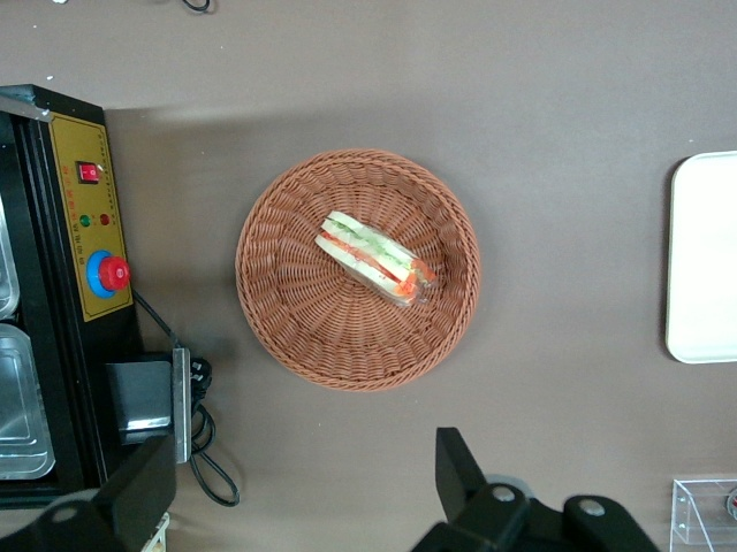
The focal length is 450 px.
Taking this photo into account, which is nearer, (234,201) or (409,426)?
(234,201)

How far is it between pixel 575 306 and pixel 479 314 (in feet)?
0.406

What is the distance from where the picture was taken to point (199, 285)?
60.8 cm

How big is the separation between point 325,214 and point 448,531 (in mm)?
504

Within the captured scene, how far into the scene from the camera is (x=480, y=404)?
61.3 cm

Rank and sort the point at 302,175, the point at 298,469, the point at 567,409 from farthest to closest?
1. the point at 298,469
2. the point at 567,409
3. the point at 302,175

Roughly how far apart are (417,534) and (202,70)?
2.308 feet

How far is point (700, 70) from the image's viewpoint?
522 mm

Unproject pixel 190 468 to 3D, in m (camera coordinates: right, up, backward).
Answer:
(-0.269, -0.278, -0.659)

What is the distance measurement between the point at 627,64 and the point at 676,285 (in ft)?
0.914

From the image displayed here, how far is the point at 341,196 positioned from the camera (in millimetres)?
561

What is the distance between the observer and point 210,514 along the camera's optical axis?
672mm

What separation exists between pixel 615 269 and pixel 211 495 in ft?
2.134

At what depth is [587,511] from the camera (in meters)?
0.097

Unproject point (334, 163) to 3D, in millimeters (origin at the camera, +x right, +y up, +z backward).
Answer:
(-43, 138, -520)

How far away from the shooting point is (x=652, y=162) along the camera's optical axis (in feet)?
1.783

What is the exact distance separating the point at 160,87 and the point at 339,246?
1.029ft

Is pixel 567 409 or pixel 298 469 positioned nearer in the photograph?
pixel 567 409

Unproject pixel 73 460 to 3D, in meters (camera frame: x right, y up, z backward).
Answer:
(-0.349, -0.209, -0.519)

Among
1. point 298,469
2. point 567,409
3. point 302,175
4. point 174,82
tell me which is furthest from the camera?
point 298,469

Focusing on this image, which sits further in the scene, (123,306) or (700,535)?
(700,535)

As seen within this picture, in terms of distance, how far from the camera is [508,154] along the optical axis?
21.75 inches

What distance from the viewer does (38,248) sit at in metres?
0.465
